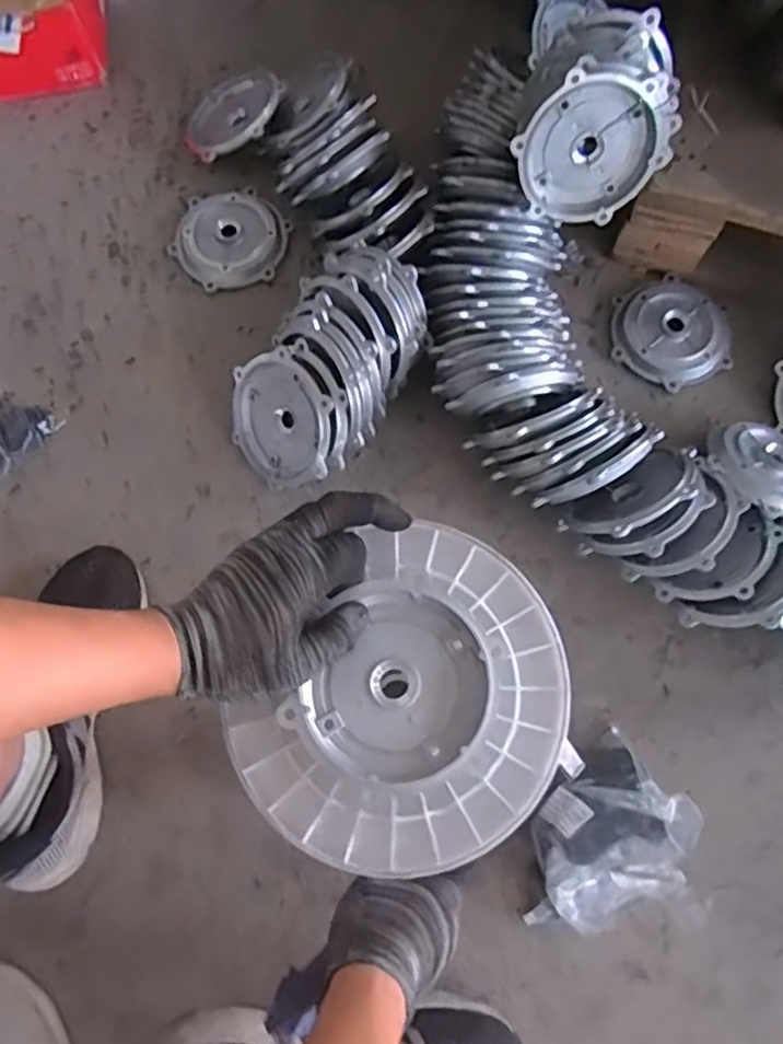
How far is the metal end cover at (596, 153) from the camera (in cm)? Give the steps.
Edge pixels: (665, 73), (545, 216)
True size ≈ 17.1 cm
Apparent size = √((665 - 545)² + (216 - 73)²) = 187 px
Focal length ≈ 700 px
Distance = focal length · true size / apparent size = 700 · 17.1 / 187 = 64.0 cm
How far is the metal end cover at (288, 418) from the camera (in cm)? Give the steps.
Edge pixels: (280, 348), (280, 487)
True size ≈ 13.7 cm
Apparent size = 487 - 348 = 139 px
Distance = focal length · true size / apparent size = 700 · 13.7 / 139 = 69.0 cm
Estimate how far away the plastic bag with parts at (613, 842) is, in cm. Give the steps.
Edge pixels: (611, 726), (611, 927)
True size ≈ 16.8 cm
Apparent size = 927 - 726 = 201 px
Distance = focal length · true size / apparent size = 700 · 16.8 / 201 = 58.5 cm
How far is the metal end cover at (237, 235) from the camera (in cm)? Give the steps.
Edge pixels: (171, 242), (289, 242)
True size ≈ 13.4 cm
Apparent size = 289 - 171 = 118 px
Distance = focal length · true size / apparent size = 700 · 13.4 / 118 = 79.5 cm
